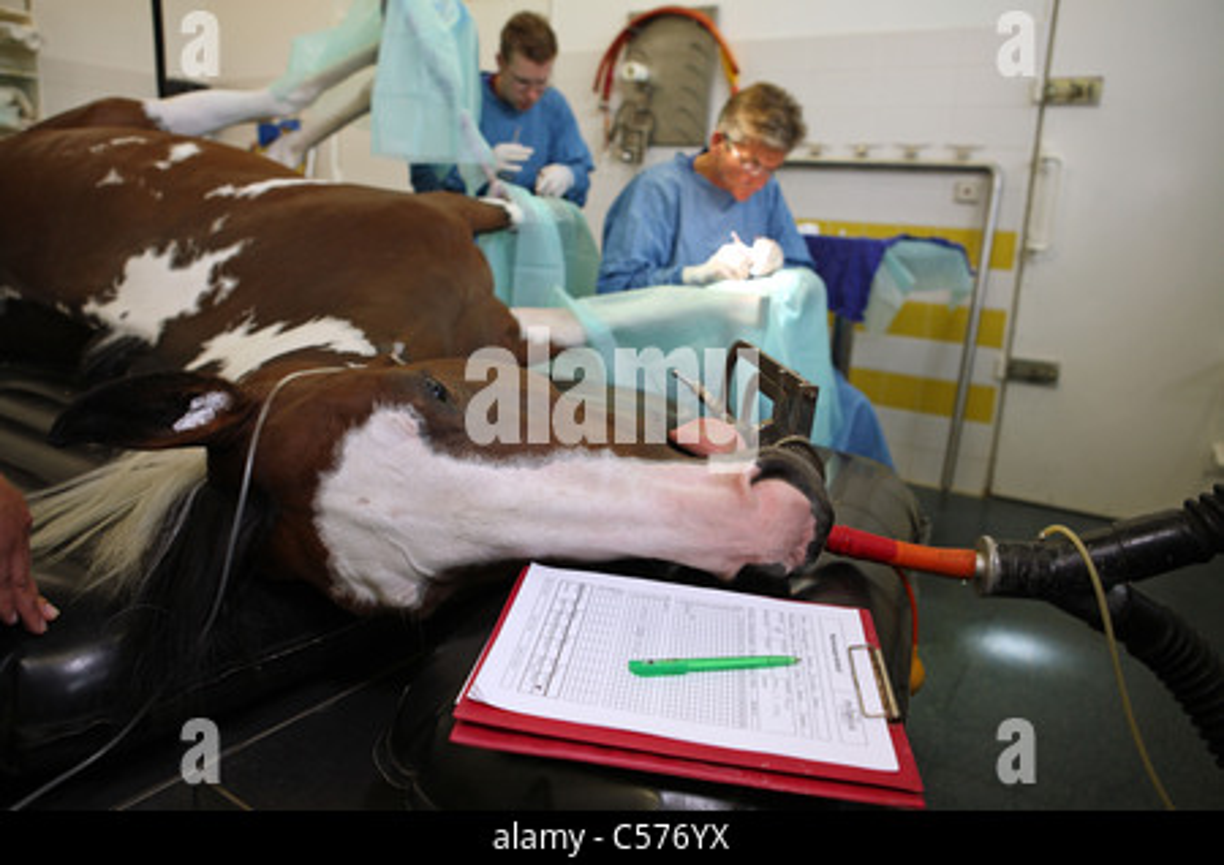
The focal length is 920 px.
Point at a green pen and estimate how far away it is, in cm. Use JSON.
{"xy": [708, 665], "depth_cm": 65.8}
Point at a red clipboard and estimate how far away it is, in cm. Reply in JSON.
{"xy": [681, 752], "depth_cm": 57.2}
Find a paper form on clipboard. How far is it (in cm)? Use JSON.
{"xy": [697, 708], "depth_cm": 61.6}
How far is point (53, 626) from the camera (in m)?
0.695
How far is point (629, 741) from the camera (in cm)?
57.9
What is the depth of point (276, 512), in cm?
77.3
